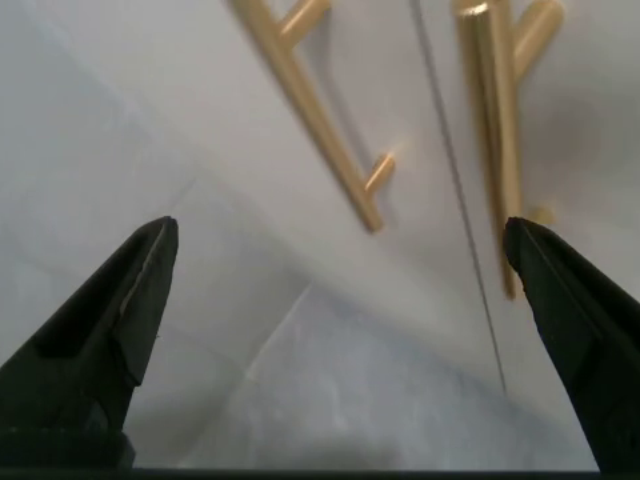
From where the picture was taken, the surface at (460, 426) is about 0.685 metres away.
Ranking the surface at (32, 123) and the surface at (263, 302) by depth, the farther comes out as the surface at (263, 302).
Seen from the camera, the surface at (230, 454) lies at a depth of 0.822 metres.
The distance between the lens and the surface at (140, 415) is 0.721 metres.
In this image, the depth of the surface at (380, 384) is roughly 0.765 metres.
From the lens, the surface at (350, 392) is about 0.779 metres away.
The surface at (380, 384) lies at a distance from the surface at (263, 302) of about 0.261 metres.
